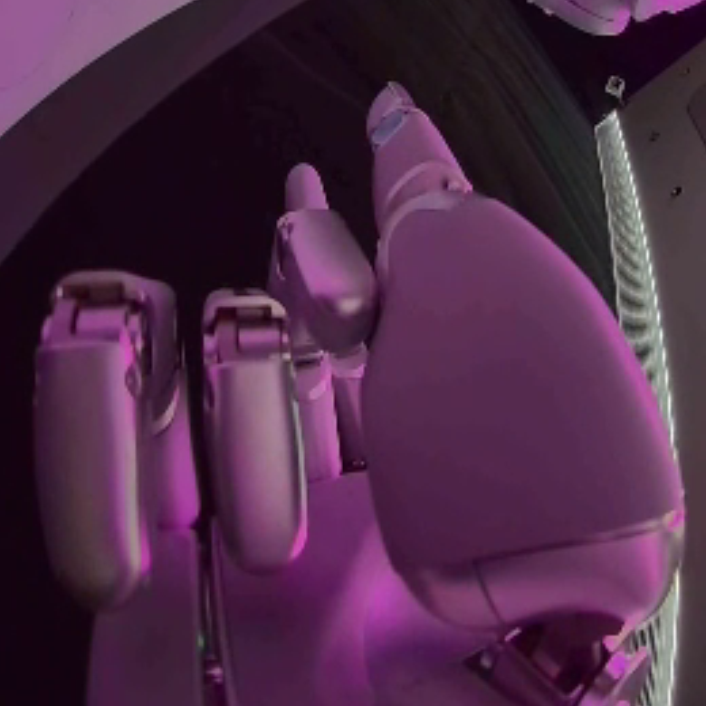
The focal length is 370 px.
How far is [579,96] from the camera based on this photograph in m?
1.991

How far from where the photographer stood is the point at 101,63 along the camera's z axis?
0.189m

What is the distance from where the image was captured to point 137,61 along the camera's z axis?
0.732 ft

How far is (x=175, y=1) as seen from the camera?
0.194m

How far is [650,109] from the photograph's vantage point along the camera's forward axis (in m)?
1.752

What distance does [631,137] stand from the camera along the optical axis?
1844 mm
